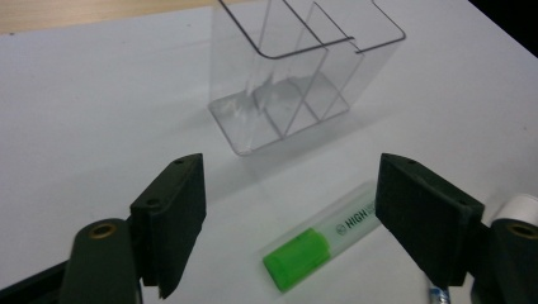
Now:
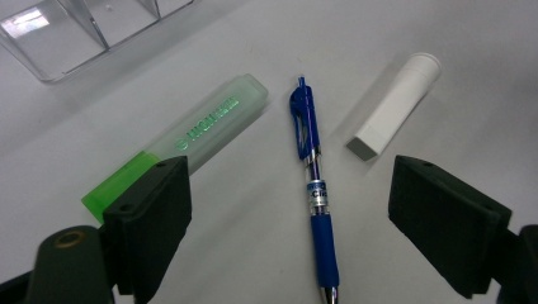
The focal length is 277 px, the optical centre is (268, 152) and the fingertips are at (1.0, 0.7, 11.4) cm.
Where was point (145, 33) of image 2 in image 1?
[308, 130]
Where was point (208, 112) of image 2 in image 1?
[361, 207]
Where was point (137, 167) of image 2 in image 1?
[310, 243]
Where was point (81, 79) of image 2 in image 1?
[261, 156]
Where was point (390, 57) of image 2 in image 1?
[492, 189]
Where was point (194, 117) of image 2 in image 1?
[351, 208]
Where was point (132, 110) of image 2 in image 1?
[296, 190]
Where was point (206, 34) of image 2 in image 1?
[351, 140]
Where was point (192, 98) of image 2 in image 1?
[340, 189]
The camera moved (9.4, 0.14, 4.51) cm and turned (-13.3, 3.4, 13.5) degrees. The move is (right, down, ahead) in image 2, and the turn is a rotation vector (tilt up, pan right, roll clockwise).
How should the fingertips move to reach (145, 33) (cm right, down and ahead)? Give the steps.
Match in image 1: (308, 130)
Lens distortion: small
Corrected for the turn = (308, 130) rotated by (13.3, -3.4, -13.5) degrees = (279, 56)
Disparity in x = 279 - 145 = 134 px
Pixels from centre = 279 - 268 = 11 px
Depth = (focal length * move right - pixels from centre * move ahead) / disparity = (277 * 9.4 - 11 * 4.51) / 134 = (2603.8 - 49.61) / 134 = 2554.19 / 134 = 19.1 cm
Right of the camera ≈ -8.6 cm
Down from the camera ≈ -8.3 cm
Offset = (right, down, depth) - fingertips = (-8.6, -8.3, 19.1) - (1.0, 0.7, 11.4) = (-9.6, -9.0, 7.7) cm
Is that point where the fingertips would close? no
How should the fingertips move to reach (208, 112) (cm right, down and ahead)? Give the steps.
Match in image 1: (361, 207)
Lens distortion: small
Corrected for the turn = (361, 207) rotated by (13.3, -3.4, -13.5) degrees = (345, 122)
Disparity in x = 345 - 208 = 137 px
Pixels from centre = 345 - 268 = 77 px
Depth = (focal length * move right - pixels from centre * move ahead) / disparity = (277 * 9.4 - 77 * 4.51) / 137 = (2603.8 - 347.27) / 137 = 2256.53 / 137 = 16.5 cm
Right of the camera = (x - centre x) * depth / focal length = (208 - 268) * 16.5 / 277 = -3.6 cm
Down from the camera = (y - centre y) * depth / focal length = (112 - 152) * 16.5 / 277 = -2.4 cm
Offset = (right, down, depth) - fingertips = (-3.6, -2.4, 16.5) - (1.0, 0.7, 11.4) = (-4.6, -3.1, 5.1) cm
Is that point where the fingertips would close? no
